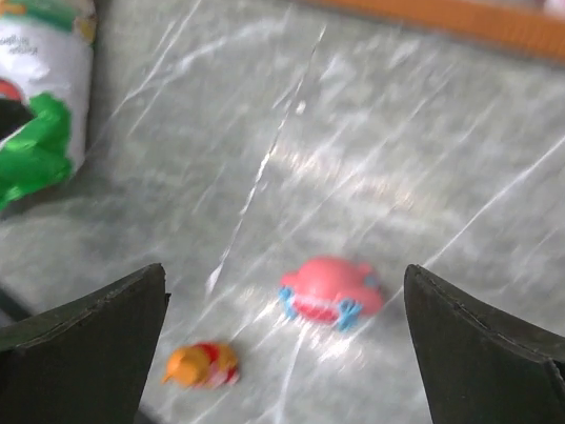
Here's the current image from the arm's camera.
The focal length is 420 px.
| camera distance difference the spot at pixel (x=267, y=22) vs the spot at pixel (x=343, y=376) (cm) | 7.0 |
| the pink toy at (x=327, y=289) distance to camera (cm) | 21.3 |
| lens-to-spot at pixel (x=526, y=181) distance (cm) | 22.7 |
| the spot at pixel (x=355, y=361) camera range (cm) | 25.2 |
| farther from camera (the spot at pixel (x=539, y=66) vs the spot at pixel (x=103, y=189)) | spot at pixel (x=103, y=189) |
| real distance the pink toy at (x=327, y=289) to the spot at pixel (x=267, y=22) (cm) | 22.0 |
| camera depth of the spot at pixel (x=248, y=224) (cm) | 30.2 |
